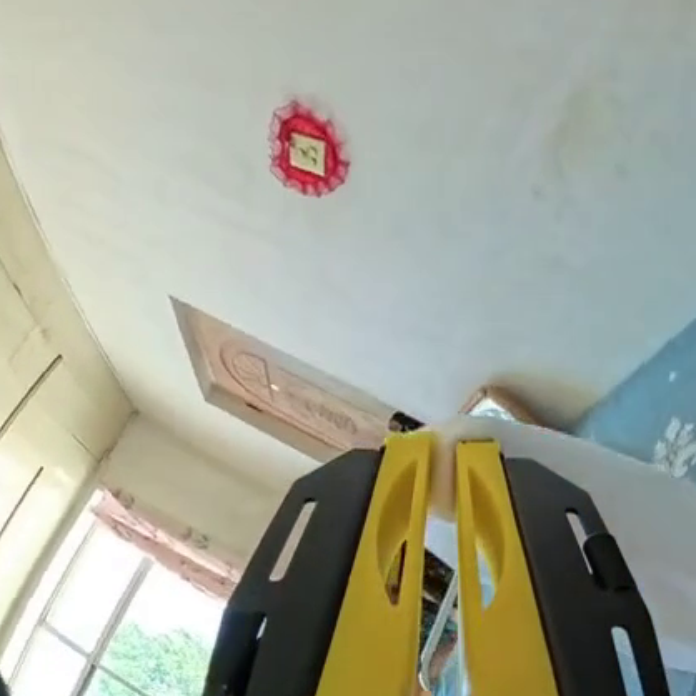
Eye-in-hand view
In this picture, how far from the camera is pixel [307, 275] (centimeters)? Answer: 177.8 centimeters
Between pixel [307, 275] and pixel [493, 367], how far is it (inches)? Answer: 30.2 inches
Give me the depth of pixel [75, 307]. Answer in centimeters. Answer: 314.0 centimeters
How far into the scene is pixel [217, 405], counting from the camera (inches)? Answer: 129.1 inches
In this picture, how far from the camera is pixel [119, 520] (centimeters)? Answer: 376.1 centimeters
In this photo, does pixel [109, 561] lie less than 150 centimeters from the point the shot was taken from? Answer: no
